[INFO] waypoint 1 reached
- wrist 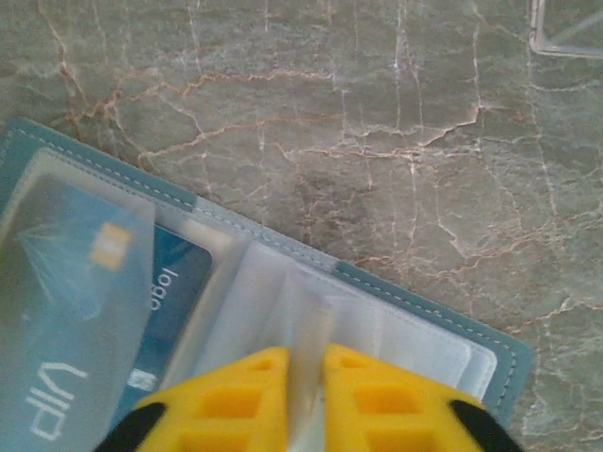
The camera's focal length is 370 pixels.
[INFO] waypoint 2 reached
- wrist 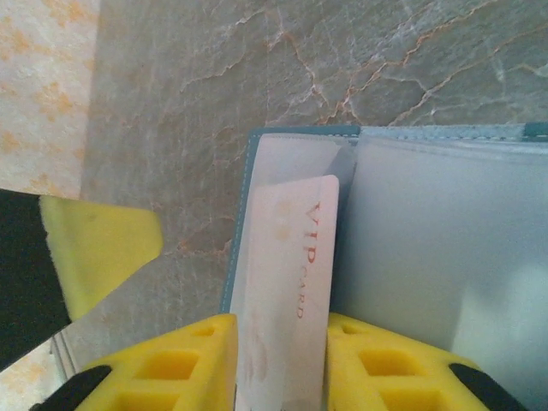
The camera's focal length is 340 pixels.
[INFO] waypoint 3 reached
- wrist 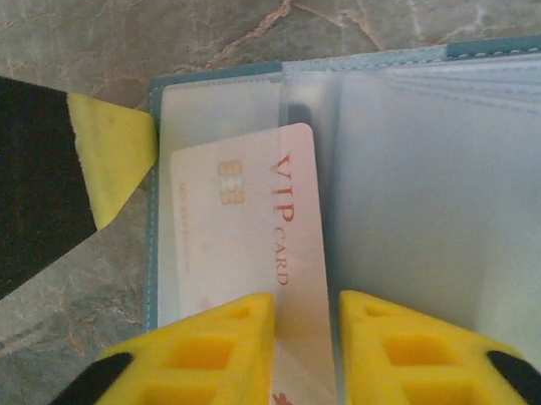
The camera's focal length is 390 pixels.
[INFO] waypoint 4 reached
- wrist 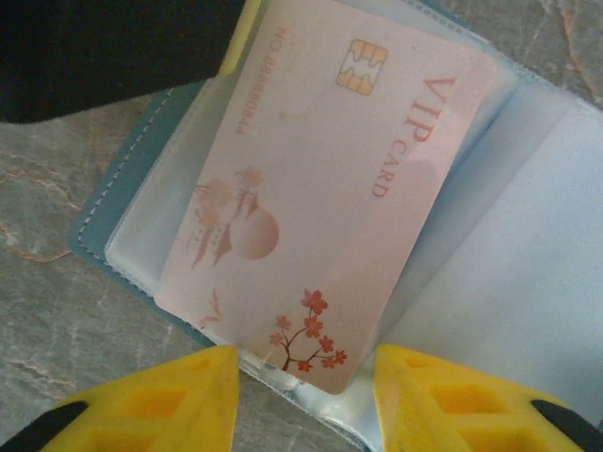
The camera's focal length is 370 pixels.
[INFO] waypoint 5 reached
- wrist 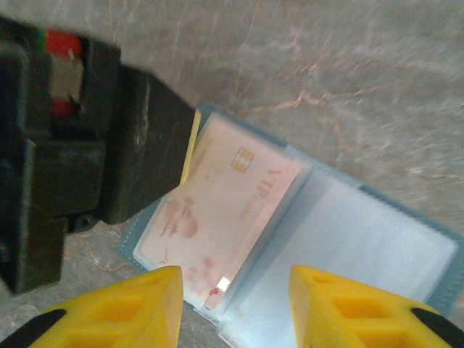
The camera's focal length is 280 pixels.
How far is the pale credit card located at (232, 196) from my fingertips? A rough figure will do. About 6 centimeters.
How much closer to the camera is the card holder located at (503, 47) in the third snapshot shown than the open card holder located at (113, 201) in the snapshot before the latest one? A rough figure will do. 2 centimeters.
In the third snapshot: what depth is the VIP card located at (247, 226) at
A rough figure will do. About 11 centimeters.
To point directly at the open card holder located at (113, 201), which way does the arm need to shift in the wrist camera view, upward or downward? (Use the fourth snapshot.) Up.
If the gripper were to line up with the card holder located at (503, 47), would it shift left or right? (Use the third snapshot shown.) Right.
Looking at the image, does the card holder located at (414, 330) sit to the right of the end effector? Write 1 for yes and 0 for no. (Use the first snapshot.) 1
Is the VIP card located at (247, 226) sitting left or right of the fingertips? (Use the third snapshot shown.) Left.
